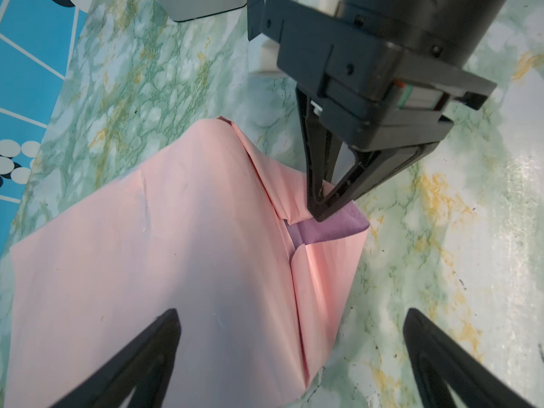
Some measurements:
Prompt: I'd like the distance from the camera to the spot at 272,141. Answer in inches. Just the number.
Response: 8.1

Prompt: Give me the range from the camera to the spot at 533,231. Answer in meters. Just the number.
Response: 0.124

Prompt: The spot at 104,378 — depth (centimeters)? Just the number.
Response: 6.7

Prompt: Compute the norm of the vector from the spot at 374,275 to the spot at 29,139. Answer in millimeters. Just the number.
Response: 535

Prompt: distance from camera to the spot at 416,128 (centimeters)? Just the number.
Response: 7.8

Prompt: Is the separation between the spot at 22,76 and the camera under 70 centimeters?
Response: yes

